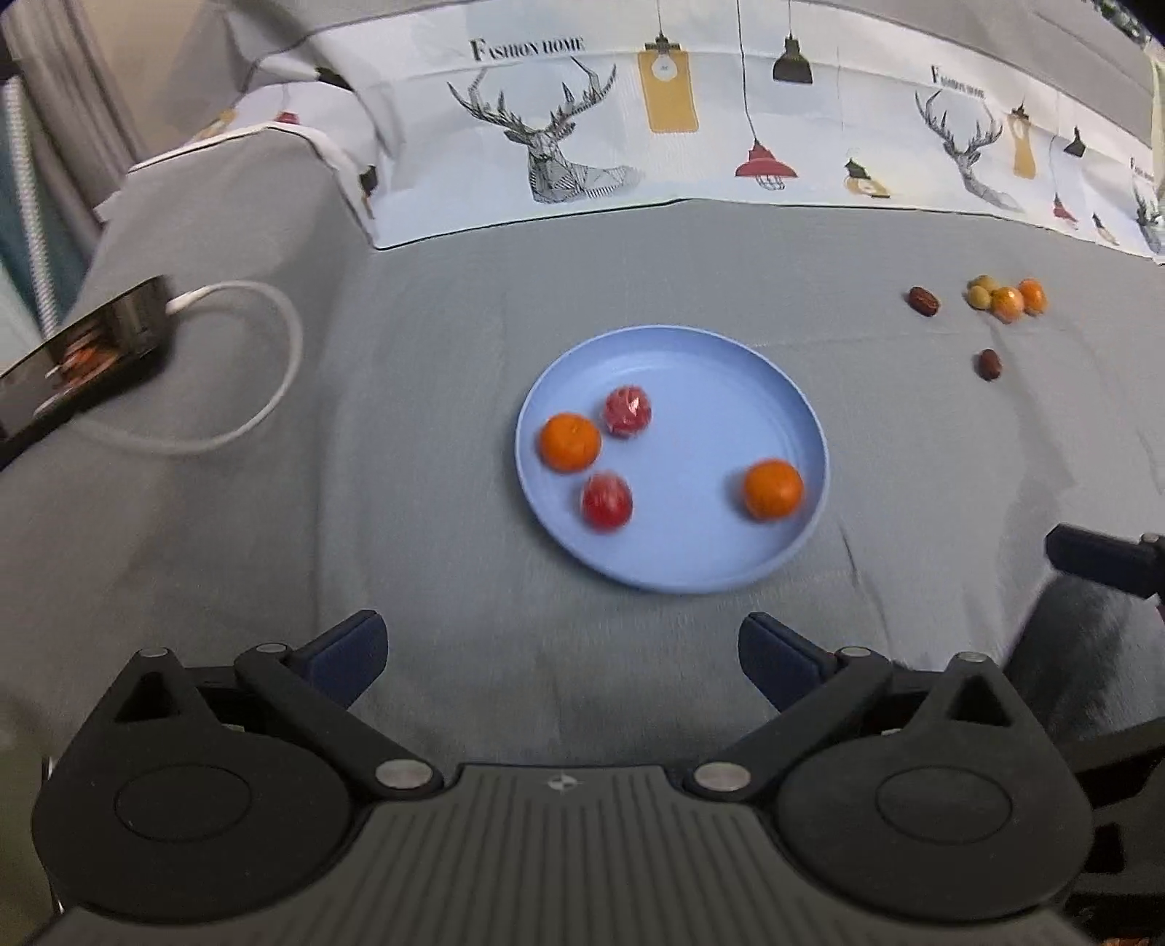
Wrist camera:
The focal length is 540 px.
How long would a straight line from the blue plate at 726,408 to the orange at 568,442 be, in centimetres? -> 11.8 centimetres
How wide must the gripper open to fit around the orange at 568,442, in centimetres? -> 3.9 centimetres
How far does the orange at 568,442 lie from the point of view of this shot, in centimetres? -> 33.4 centimetres
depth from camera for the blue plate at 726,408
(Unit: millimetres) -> 365 millimetres
